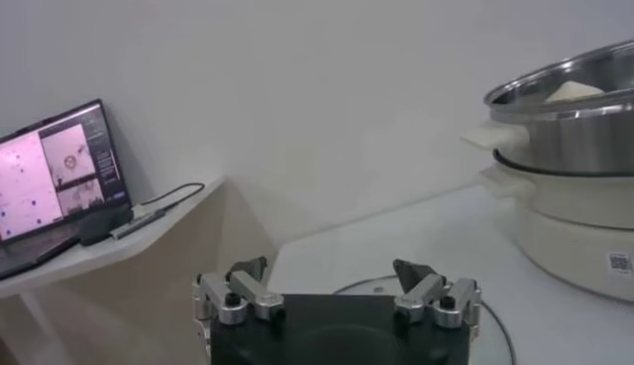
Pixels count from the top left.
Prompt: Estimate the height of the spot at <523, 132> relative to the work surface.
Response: 19.6 cm.

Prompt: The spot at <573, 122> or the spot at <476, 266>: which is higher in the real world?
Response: The spot at <573, 122>.

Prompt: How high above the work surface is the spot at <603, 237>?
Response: 8.3 cm.

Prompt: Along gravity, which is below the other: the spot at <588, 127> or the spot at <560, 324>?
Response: The spot at <560, 324>.

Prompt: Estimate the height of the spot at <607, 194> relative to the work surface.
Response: 13.3 cm.

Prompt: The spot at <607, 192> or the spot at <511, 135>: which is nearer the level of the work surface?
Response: The spot at <607, 192>.

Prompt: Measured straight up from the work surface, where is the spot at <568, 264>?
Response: 3.7 cm.

